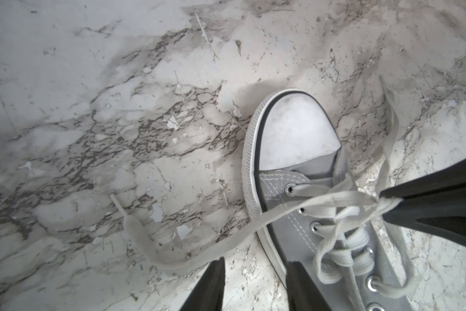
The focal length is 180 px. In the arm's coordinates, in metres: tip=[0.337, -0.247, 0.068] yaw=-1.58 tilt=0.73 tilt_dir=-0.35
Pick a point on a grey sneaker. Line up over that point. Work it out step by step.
Grey sneaker: at (295, 162)
Going straight down, the gripper lands at: (235, 247)
Error right in the picture ~ 0.033 m
Error up in the picture ~ 0.058 m
Picture right, in the arm's axes = (cos(yaw), sin(yaw)) = (cos(-1.58), sin(-1.58)) = (-0.009, -1.000)
Picture up, in the arm's axes = (-sin(yaw), cos(yaw)) = (1.000, -0.009)
Move = error right * picture right + error up * picture up = 0.033 * (-0.009, -1.000) + 0.058 * (1.000, -0.009) = (0.058, -0.034) m
New position = tip + move = (0.337, -0.247) + (0.058, -0.034) = (0.395, -0.281) m
Length of the move = sqrt(0.058**2 + (-0.034)**2) = 0.067 m
Lined up to begin with (within 0.02 m)? 0.067 >= 0.02, so no
